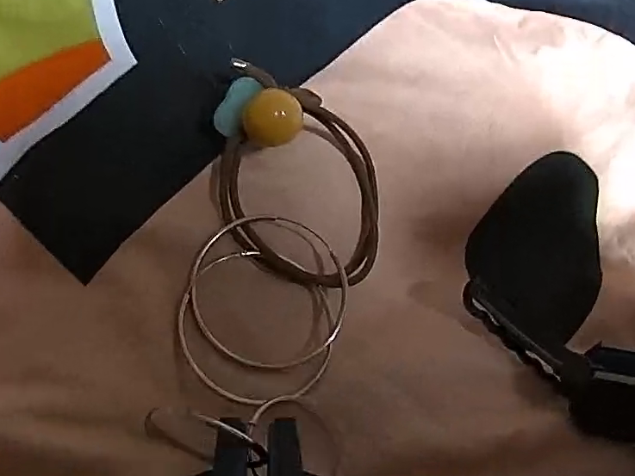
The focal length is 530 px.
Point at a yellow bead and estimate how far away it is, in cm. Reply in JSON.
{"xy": [273, 116], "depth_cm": 14.8}
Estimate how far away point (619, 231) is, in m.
0.19
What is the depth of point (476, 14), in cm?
20.2
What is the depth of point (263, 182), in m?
0.16
